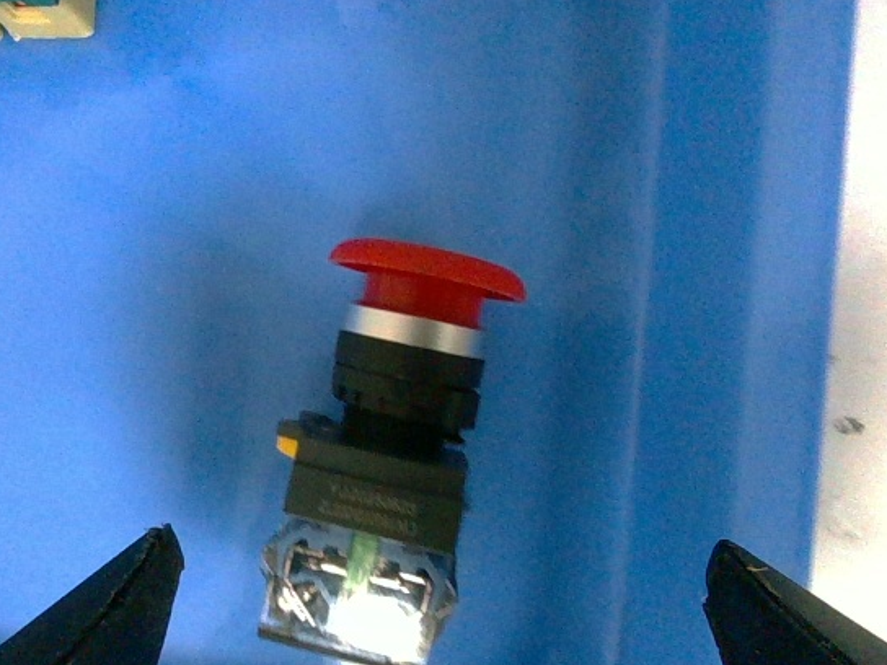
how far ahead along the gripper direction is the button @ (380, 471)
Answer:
About 1.9 centimeters along the axis.
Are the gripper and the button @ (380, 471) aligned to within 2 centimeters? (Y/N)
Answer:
Y
